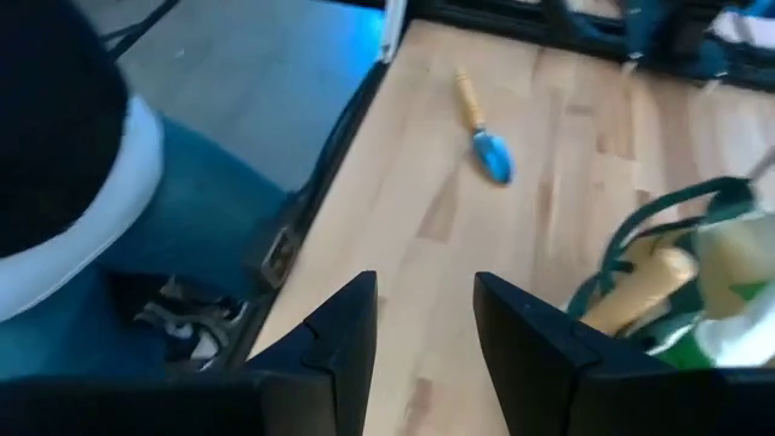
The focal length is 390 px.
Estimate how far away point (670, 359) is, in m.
0.21
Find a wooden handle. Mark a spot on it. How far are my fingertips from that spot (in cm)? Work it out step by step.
Where the fingertips would meet: pixel (431, 286), depth ≈ 10.9 cm
Wooden handle: pixel (662, 274), depth ≈ 19.0 cm
Forward = object depth - fingertip depth = 19.0 - 10.9 = 8.1 cm
Right of the fingertips ≈ 12.1 cm
Down from the fingertips ≈ 0.8 cm
Total distance = √(forward² + right² + down²) = √(8.1² + 12.1² + 0.8²) = 14.6 cm
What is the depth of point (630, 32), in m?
0.54
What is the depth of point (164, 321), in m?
0.77
